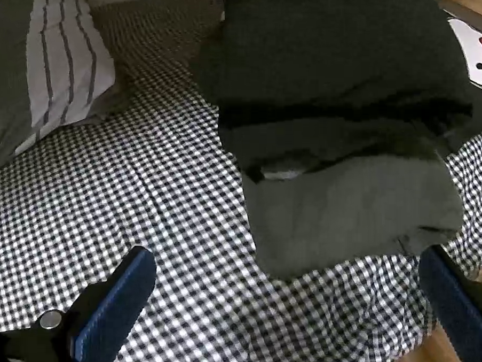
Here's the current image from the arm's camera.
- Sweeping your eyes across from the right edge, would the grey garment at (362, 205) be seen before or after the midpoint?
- Before
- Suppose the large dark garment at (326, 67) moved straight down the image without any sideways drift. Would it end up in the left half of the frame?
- No
